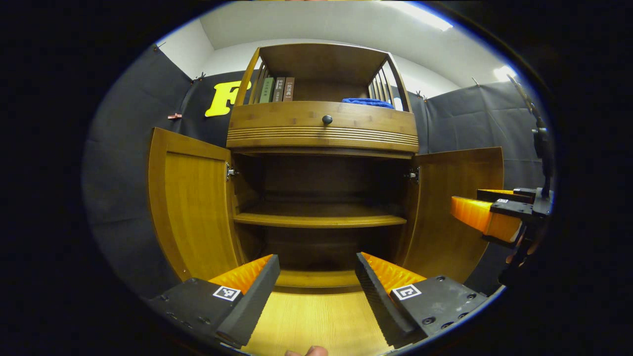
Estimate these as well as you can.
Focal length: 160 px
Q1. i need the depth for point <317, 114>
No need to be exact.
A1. Point <317, 114> sits about 40 centimetres away.

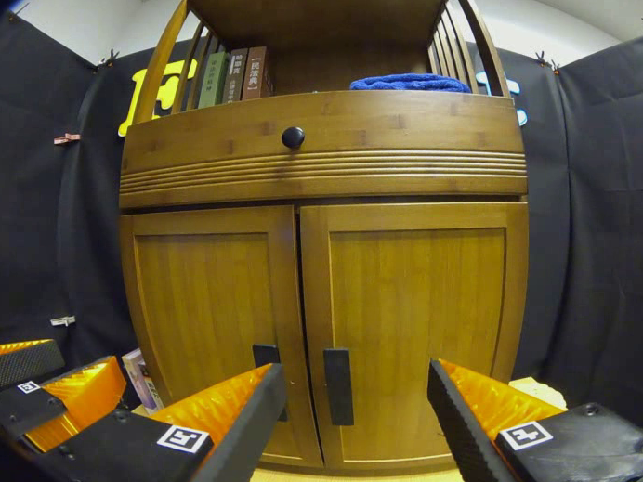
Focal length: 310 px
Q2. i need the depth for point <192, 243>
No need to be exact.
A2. Point <192, 243> sits about 34 centimetres away.

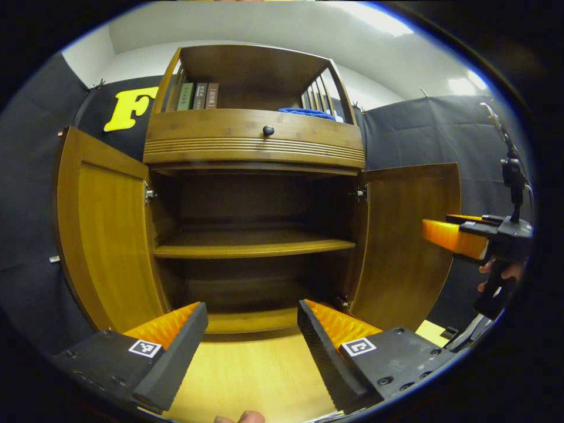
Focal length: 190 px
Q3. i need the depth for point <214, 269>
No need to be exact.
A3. Point <214, 269> sits about 74 centimetres away.

